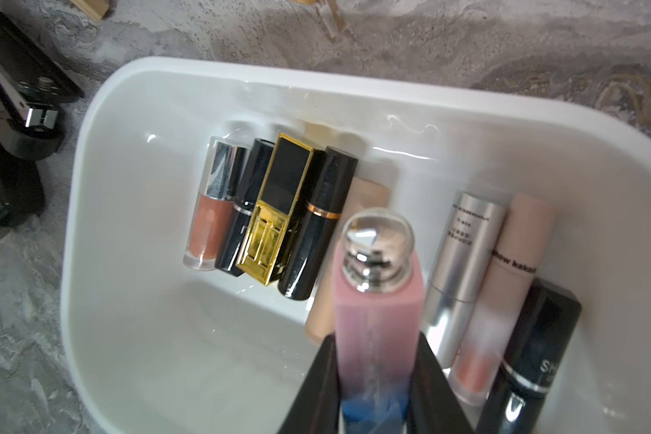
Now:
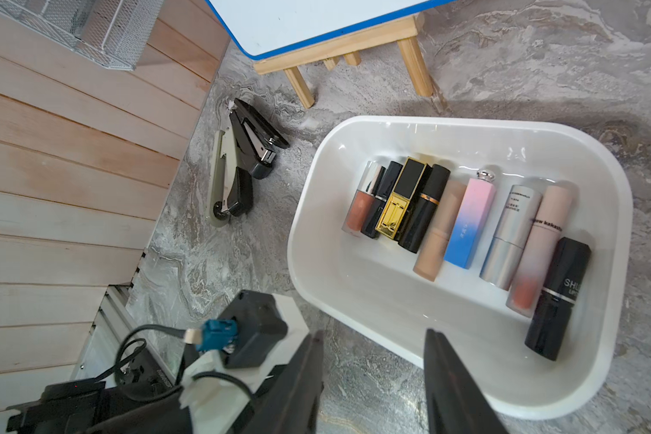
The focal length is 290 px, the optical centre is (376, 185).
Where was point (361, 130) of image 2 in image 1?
[173, 85]
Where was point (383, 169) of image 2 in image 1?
[242, 152]
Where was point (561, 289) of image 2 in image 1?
[534, 375]
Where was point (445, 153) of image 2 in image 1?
[347, 125]
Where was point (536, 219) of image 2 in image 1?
[496, 252]
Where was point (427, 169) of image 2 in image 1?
[315, 158]
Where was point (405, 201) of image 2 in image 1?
[281, 217]
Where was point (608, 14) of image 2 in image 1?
out of view
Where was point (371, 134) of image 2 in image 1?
[195, 91]
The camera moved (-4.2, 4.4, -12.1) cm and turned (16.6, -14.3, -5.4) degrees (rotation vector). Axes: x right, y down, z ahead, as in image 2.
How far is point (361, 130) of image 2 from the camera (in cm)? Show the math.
Match in image 1: (173, 85)
Lens distortion: small, but non-square pixels can throw off triangulation
Estimated depth ≈ 28.4 cm
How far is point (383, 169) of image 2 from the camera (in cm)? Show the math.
Match in image 1: (242, 152)
Lens distortion: small
Corrected for the turn = (242, 152) rotated by (-16.6, 14.3, 5.4) degrees = (322, 228)
Disparity in x = 322 - 383 = -61 px
Pixels from centre = 322 - 376 = -54 px
Depth = (focal length × move right - pixels from centre × move ahead) / disparity = (290 × (-4.2) - (-54) × (-12.1)) / (-61) = (-1218 - 653.4) / (-61) = -1871.4 / (-61) = 30.7 cm
